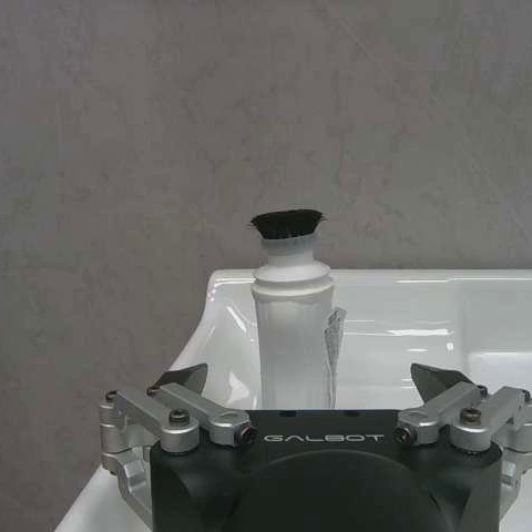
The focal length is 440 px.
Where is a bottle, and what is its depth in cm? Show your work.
Pixel: (294, 334)
Endpoints: (256, 313), (333, 307)
Size in pixels = √((333 - 256)² + (313 - 307)²) = 77 px
Real size ≈ 3.6 cm
Depth = focal length · real size / size in pixels = 440 · 3.6 / 77 = 20.6 cm
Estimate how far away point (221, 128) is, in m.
0.382
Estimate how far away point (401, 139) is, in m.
0.369
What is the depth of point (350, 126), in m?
0.370
